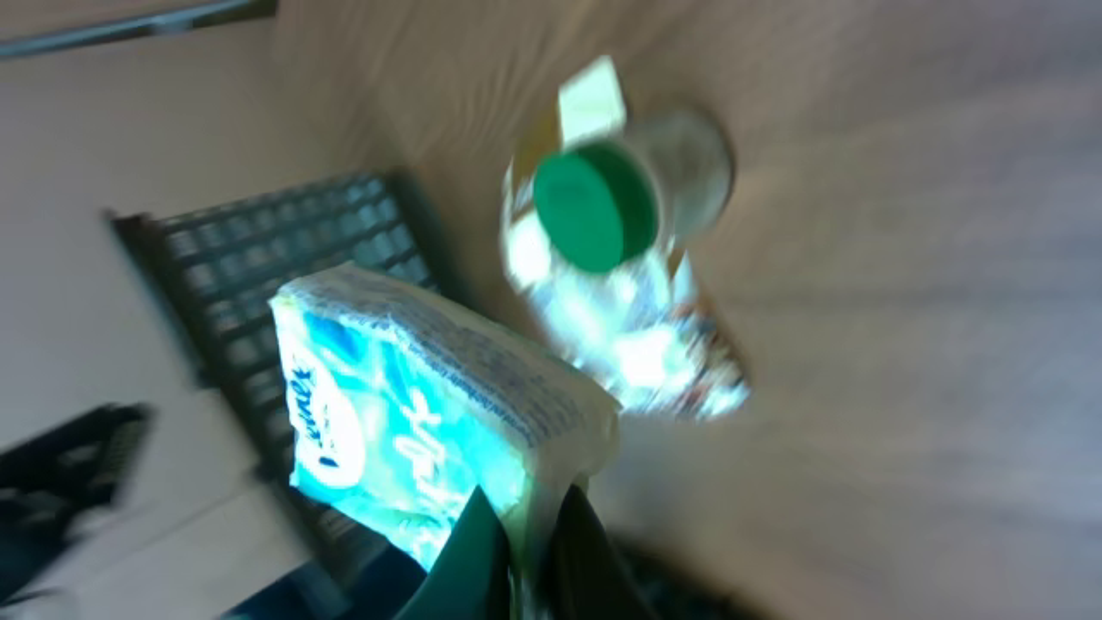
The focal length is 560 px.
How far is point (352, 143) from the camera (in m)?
0.75
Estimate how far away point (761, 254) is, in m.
0.30
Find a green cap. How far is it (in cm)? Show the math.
Pixel: (594, 197)
Opposite edges: (569, 152), (623, 260)
Span in pixels = sqrt((623 - 569)^2 + (260 - 152)^2) = 121 px
Actual span: about 5.5 cm
Depth = focal length * actual span / span in pixels = 560 * 5.5 / 121 = 25.5 cm
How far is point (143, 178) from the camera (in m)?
0.78
